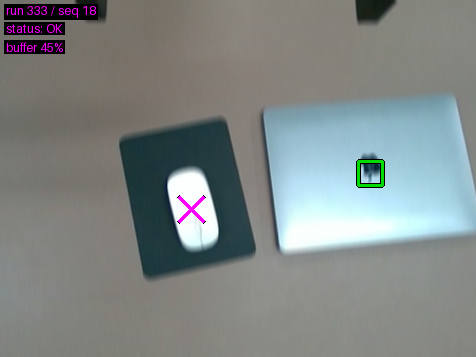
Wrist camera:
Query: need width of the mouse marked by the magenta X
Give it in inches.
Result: approx. 2.3 inches
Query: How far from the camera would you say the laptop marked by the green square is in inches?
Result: approx. 24.6 inches
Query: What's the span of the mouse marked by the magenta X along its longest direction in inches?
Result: approx. 4.5 inches
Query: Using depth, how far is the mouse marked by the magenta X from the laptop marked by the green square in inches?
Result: approx. 10.6 inches
